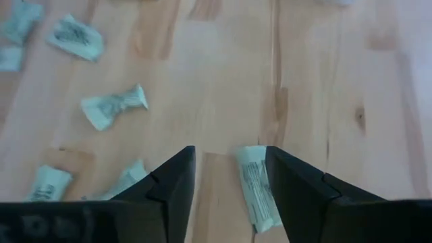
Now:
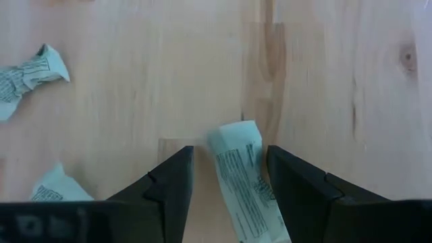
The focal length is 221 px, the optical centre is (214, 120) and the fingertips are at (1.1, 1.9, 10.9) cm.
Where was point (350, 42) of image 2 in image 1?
[327, 103]
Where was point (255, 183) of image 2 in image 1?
[266, 184]
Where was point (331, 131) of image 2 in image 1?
[314, 157]
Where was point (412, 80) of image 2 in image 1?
[362, 131]
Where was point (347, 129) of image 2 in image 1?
[324, 157]
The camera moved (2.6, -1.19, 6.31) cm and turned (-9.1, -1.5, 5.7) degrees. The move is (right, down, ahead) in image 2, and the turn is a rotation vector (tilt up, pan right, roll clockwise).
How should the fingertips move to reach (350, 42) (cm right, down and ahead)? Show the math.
Same point in image 1: (327, 103)
Lens distortion: small
Without the rotation = (327, 103) rotated by (9.1, 1.5, -5.7) degrees = (334, 54)
Shift in x = 334 - 350 = -16 px
Pixels from centre = 334 - 214 = 120 px
Depth = (focal length * move right - pixels from centre * move ahead) / shift = (221 * 2.6 - 120 * 6.31) / (-16) = (574.6 - 757.2) / (-16) = -182.6 / (-16) = 11.4 cm
Right of the camera = (x - centre x) * depth / focal length = (350 - 214) * 11.4 / 221 = 7.0 cm
Down from the camera = (y - centre y) * depth / focal length = (42 - 120) * 11.4 / 221 = -4.0 cm
From the fingertips = (right, down, depth) - fingertips = (7.0, -4.0, 11.4) - (1.1, 1.9, 10.9) = (5.9, -5.9, 0.5) cm
Between the fingers? no
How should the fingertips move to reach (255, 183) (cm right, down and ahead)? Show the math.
Same point in image 1: (266, 184)
Lens distortion: small
Without the rotation = (266, 184) rotated by (9.1, 1.5, -5.7) degrees = (275, 142)
Shift in y = 142 - 183 = -41 px
Pixels from centre = 142 - 120 = 22 px
Depth = (focal length * move down - pixels from centre * move ahead) / shift = (221 * (-1.19) - 22 * 6.31) / (-41) = (-262.99 - 138.82) / (-41) = -401.81 / (-41) = 9.8 cm
Right of the camera = (x - centre x) * depth / focal length = (255 - 214) * 9.8 / 221 = 1.8 cm
Down from the camera = (y - centre y) * depth / focal length = (183 - 120) * 9.8 / 221 = 2.8 cm
From the fingertips = (right, down, depth) - fingertips = (1.8, 2.8, 9.8) - (1.1, 1.9, 10.9) = (0.7, 0.9, -1.1) cm
Between the fingers? yes
